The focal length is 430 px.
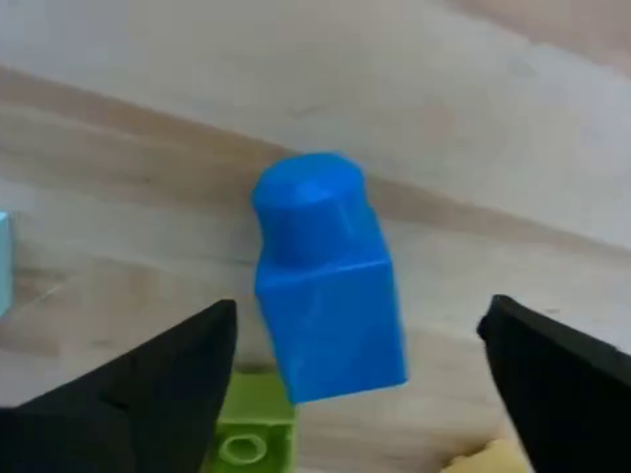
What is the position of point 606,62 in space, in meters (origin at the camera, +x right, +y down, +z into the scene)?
(0.074, -0.044, 0.107)

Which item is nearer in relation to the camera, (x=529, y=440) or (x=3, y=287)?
(x=529, y=440)

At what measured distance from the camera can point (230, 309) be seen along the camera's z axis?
10.1cm

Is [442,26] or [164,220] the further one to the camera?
[164,220]

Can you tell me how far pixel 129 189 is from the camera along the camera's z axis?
4.61 inches

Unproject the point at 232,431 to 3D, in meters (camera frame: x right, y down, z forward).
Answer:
(-0.026, 0.060, 0.130)

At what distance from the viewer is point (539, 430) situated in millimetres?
81

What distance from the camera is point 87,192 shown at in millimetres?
117

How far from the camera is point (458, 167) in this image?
0.118 metres

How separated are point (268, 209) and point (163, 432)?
0.046m

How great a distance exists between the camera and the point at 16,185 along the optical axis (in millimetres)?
115

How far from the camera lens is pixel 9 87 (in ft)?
0.341

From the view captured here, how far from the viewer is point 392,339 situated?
9.8 cm

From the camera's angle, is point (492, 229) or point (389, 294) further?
point (492, 229)

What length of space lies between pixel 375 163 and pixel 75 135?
79 millimetres

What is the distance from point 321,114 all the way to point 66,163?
0.069m

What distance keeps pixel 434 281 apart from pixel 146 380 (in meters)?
0.095
